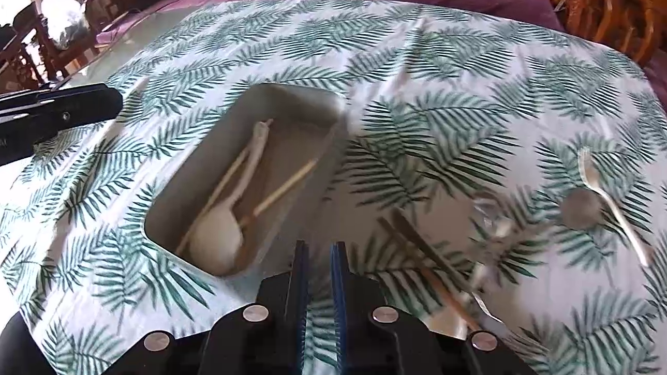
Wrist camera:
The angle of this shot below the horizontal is 53 deg.
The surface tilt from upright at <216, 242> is 71 deg.
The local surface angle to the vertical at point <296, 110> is 11 deg.
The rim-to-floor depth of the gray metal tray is 5.1 centimeters.
